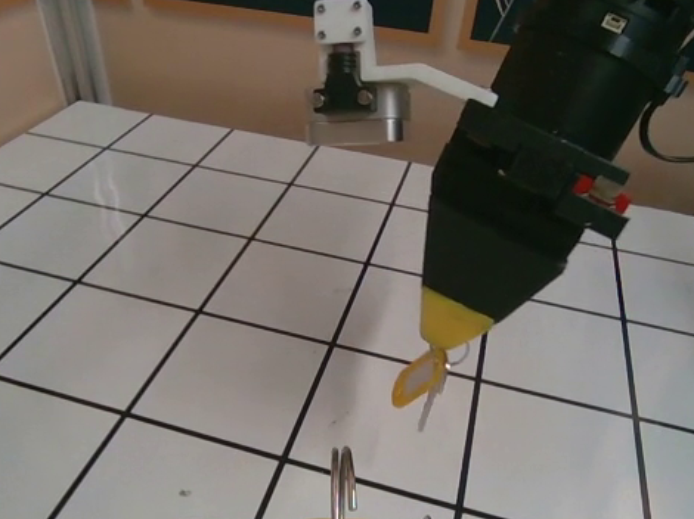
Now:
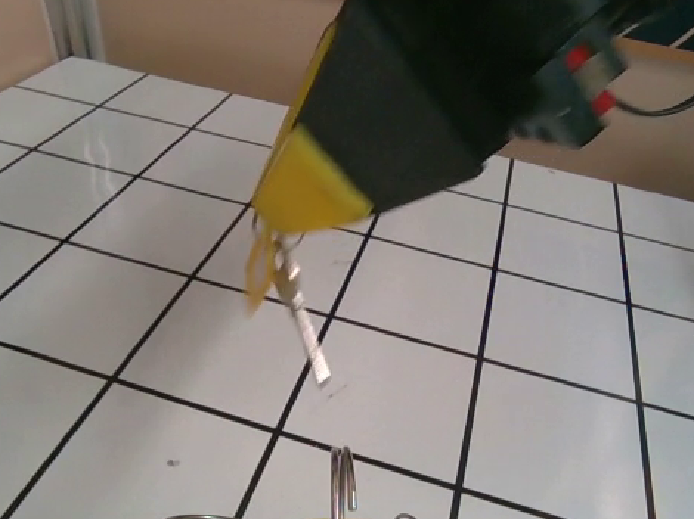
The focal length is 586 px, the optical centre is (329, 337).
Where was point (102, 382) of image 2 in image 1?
[116, 417]
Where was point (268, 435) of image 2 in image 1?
[274, 463]
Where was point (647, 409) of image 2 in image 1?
[643, 423]
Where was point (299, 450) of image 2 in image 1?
[304, 476]
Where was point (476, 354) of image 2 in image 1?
[474, 376]
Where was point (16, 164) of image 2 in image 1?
[30, 209]
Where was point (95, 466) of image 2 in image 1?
[111, 499]
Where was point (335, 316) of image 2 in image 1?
[337, 344]
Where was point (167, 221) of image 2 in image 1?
[174, 258]
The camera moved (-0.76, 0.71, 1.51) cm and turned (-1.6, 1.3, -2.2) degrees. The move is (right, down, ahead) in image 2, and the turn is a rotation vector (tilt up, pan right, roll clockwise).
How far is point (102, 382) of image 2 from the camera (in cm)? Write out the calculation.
In image 1: (116, 417)
Lens distortion: small
Corrected for the turn = (116, 417) rotated by (1.6, -1.3, 2.2) degrees = (99, 392)
Shift in y = 392 − 382 = 10 px
Pixels from centre = 392 − 337 = 55 px
Depth = (focal length × move down − pixels from centre × move ahead) ÷ shift = (586 × 0.71 − 55 × 1.51) ÷ 10 = (416.06 − 83.05) ÷ 10 = 333.01 ÷ 10 = 33.3 cm
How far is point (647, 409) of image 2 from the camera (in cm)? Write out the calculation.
In image 1: (643, 423)
Lens distortion: small
Corrected for the turn = (643, 423) rotated by (1.6, -1.3, 2.2) degrees = (622, 417)
Shift in x = 622 − 647 = -25 px
Pixels from centre = 622 − 329 = 293 px
Depth = (focal length × move right − pixels from centre × move ahead) ÷ shift = (586 × (-0.76) − 293 × 1.51) ÷ (-25) = (-445.36 − 442.43) ÷ (-25) = -887.79 ÷ (-25) = 35.5 cm
